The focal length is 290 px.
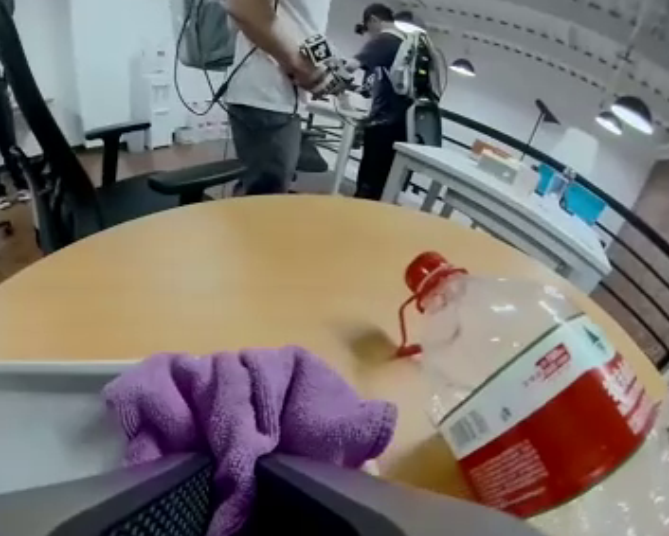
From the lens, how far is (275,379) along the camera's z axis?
107mm

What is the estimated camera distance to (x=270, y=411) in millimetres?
98

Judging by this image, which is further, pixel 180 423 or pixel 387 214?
pixel 387 214

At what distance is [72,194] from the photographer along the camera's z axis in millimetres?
400

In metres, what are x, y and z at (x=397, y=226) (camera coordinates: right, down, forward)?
(0.087, -0.058, 0.416)

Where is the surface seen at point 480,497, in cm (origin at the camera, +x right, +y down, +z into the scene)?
(9.1, 11.9, 12.9)

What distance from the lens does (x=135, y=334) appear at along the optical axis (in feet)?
0.537

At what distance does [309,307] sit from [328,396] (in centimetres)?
12.7

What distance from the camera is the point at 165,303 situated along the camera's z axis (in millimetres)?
197

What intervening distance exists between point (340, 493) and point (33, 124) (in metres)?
0.624

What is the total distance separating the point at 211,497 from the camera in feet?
0.255

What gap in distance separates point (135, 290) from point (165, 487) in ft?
0.637

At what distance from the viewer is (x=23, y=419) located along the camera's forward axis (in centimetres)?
7.6

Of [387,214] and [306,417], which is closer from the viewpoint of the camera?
[306,417]

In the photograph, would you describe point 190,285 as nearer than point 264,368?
No

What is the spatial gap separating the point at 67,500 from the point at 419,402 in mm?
193

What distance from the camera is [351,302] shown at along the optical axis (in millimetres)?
253
